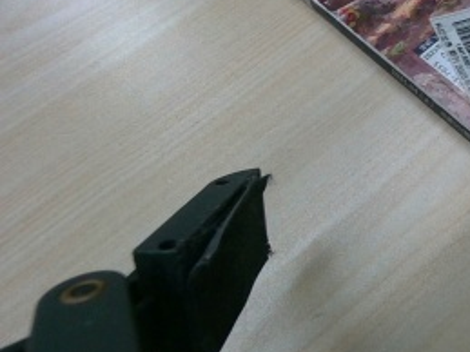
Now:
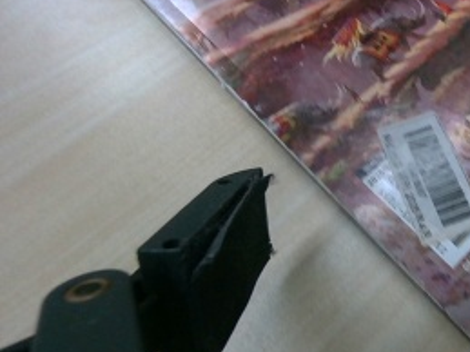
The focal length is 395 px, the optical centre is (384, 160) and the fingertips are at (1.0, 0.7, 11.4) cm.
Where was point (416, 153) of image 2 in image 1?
[463, 37]
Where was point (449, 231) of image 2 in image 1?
out of view
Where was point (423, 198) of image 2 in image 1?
out of view
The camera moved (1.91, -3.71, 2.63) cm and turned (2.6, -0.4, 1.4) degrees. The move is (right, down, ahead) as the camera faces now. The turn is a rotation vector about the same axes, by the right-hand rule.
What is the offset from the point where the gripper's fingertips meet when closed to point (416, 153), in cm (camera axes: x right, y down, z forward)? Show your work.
Same point in image 1: (463, 37)
Lens distortion: small
With the camera's turn undone = (463, 37) rotated by (-2.6, 0.4, -1.4) degrees = (462, 54)
Disparity in y = 54 − 153 = -99 px
Pixels from centre = 54 − 160 = -106 px
Depth = (focal length × move down − pixels from centre × move ahead) / disparity = (395 × (-3.71) − (-106) × 2.63) / (-99) = (-1465.45 − (-278.78)) / (-99) = -1186.67 / (-99) = 12.0 cm
Right of the camera = (x − centre x) × depth / focal length = (416 − 384) × 12.0 / 395 = 1.0 cm
Down from the camera = (y − centre y) × depth / focal length = (153 − 160) × 12.0 / 395 = -0.2 cm
Offset = (right, down, depth) − fingertips = (1.0, -0.2, 12.0) − (1.0, 0.7, 11.4) = (0.0, -0.9, 0.6) cm
Would closing now pinch that exact spot? maybe
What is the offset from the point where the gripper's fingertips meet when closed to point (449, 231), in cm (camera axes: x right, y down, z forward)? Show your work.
Same point in image 1: out of view, so can't triangulate
Depth by eye ≈ 10.7 cm
Right of the camera = (x − centre x) × depth / focal length = (449 − 384) × 10.7 / 395 = 1.8 cm
Down from the camera = (y − centre y) × depth / focal length = (231 − 160) × 10.7 / 395 = 1.9 cm
Offset = (right, down, depth) − fingertips = (1.8, 1.9, 10.7) − (1.0, 0.7, 11.4) = (0.8, 1.2, -0.7) cm
Would closing now pinch that exact spot? yes
